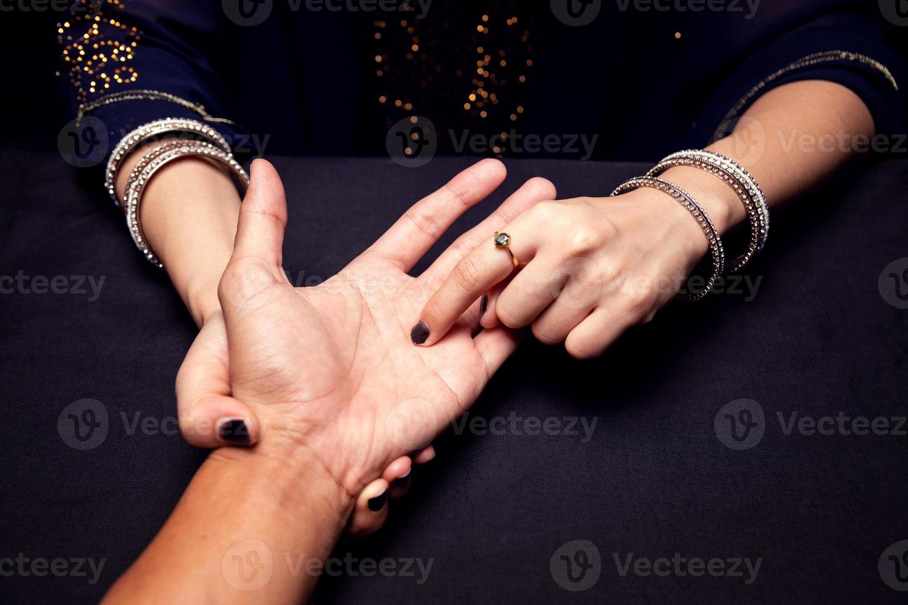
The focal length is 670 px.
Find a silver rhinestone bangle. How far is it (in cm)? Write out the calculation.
Location: (154, 133)
Edges: (107, 162), (207, 125)
Size in the image = sqrt((207 - 107)**2 + (162 - 125)**2) = 107 px
True size ~ 5.9 cm
Depth = focal length * true size / size in the image = 670 * 5.9 / 107 = 36.9 cm
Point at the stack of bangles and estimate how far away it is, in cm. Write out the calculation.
Location: (700, 215)
Edges: (669, 155), (753, 257)
Size in the image = sqrt((753 - 669)**2 + (257 - 155)**2) = 132 px
True size ~ 6.7 cm
Depth = focal length * true size / size in the image = 670 * 6.7 / 132 = 34.0 cm
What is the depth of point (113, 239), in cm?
38.9
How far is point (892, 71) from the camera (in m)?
0.402
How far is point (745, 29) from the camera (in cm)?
42.0
